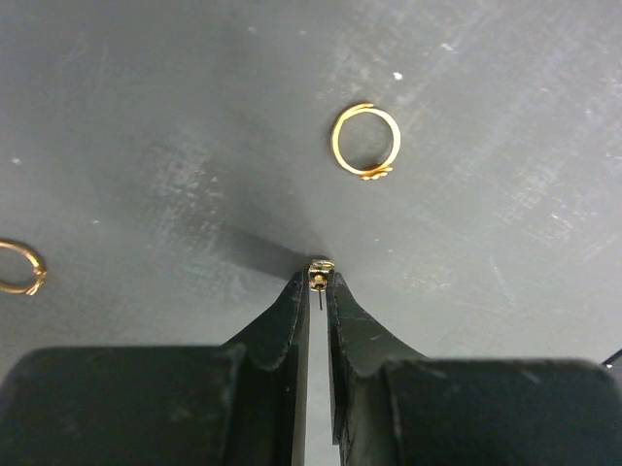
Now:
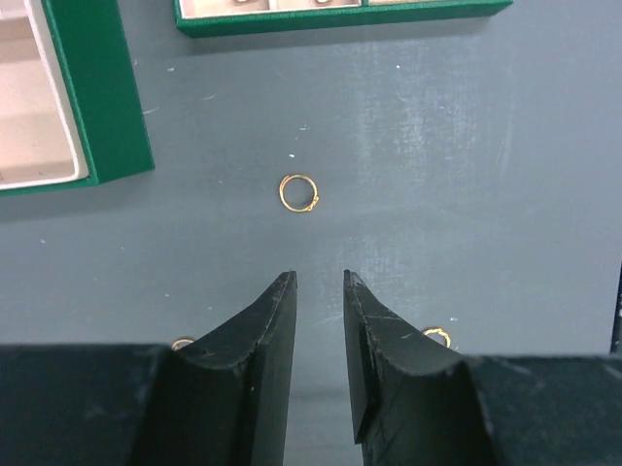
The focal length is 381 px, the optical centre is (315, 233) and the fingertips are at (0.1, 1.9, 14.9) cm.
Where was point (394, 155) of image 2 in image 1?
[511, 175]
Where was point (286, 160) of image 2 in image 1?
[382, 77]
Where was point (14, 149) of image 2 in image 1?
out of view
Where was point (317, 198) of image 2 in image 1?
[390, 167]
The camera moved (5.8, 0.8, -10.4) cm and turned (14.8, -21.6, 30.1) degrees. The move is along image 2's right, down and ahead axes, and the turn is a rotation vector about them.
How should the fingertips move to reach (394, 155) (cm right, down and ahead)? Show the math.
Match in image 1: (511, 175)
Lens distortion: small
With the camera's turn undone = (511, 175) rotated by (-14.8, 21.6, -30.1) degrees = (673, 111)
Disparity in x = 673 - 394 = 279 px
Pixels from centre = 673 - 315 = 358 px
Depth = (focal length × move right - pixels from centre × move ahead) / disparity = (381 × 5.8 - 358 × (-10.4)) / 279 = (2209.8 - (-3723.2)) / 279 = 5933 / 279 = 21.3 cm
Right of the camera = (x - centre x) × depth / focal length = (394 - 315) × 21.3 / 381 = 4.4 cm
Down from the camera = (y - centre y) × depth / focal length = (155 - 233) × 21.3 / 381 = -4.4 cm
Offset = (right, down, depth) - fingertips = (4.4, -4.4, 21.3) - (0.1, 1.9, 14.9) = (4.3, -6.3, 6.4) cm
Between the fingers? no
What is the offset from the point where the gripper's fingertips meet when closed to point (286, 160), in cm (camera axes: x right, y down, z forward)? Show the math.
Match in image 1: (382, 77)
Lens distortion: small
With the camera's turn undone = (382, 77) rotated by (-14.8, 21.6, -30.1) degrees = (459, 120)
Disparity in x = 459 - 286 = 173 px
Pixels from centre = 459 - 315 = 144 px
Depth = (focal length × move right - pixels from centre × move ahead) / disparity = (381 × 5.8 - 144 × (-10.4)) / 173 = (2209.8 - (-1497.6)) / 173 = 3707.4 / 173 = 21.4 cm
Right of the camera = (x - centre x) × depth / focal length = (286 - 315) × 21.4 / 381 = -1.6 cm
Down from the camera = (y - centre y) × depth / focal length = (160 - 233) × 21.4 / 381 = -4.1 cm
Offset = (right, down, depth) - fingertips = (-1.6, -4.1, 21.4) - (0.1, 1.9, 14.9) = (-1.7, -6.0, 6.5) cm
Between the fingers? no
